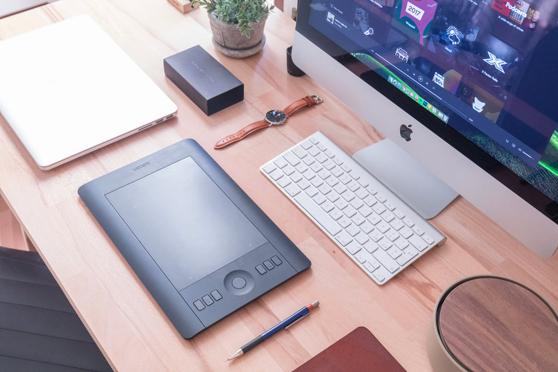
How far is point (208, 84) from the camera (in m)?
1.067
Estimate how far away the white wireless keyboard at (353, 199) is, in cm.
90.5
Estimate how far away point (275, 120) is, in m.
1.054
